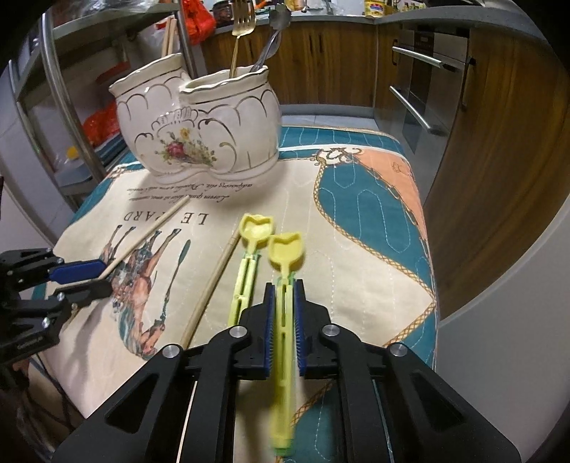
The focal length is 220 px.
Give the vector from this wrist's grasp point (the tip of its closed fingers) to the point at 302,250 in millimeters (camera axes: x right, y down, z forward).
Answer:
(10, -27, 14)

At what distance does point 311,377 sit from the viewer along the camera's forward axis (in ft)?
0.218

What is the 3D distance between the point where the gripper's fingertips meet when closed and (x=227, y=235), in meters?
0.068

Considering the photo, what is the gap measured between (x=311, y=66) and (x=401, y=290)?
60.82 inches

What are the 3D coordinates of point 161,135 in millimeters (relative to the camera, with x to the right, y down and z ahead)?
(-114, -92, 163)

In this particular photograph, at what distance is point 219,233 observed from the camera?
165mm

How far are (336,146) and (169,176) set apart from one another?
18.5cm

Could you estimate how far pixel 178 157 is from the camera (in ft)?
0.620

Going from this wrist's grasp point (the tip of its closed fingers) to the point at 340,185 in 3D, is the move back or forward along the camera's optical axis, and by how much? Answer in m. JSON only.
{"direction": "forward", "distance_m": 0.055}

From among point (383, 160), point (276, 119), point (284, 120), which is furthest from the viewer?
point (284, 120)

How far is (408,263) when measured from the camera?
0.130 meters

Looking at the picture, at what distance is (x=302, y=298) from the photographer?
102 mm

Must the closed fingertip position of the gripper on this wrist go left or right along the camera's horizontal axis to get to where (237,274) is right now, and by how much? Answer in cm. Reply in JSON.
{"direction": "left", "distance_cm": 3.3}

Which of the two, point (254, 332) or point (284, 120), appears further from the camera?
point (284, 120)

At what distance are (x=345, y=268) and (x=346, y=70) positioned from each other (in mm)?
1532

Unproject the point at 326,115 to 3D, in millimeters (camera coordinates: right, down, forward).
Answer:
(303, -880, 1421)

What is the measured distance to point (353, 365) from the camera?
5.9cm

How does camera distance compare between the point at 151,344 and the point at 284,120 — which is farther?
the point at 284,120

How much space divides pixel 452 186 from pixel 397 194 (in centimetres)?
44.7

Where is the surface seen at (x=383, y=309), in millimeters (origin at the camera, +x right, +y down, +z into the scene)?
(57, 43, 114)

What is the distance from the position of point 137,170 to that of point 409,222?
33.3 cm

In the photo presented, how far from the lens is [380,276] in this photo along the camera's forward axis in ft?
0.419

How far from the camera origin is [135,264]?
0.153 m

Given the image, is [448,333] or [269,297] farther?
[448,333]

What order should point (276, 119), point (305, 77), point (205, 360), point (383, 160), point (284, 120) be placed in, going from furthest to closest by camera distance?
point (284, 120), point (305, 77), point (383, 160), point (276, 119), point (205, 360)

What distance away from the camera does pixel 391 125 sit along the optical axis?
3.143 feet

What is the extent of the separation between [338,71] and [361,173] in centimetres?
143.1
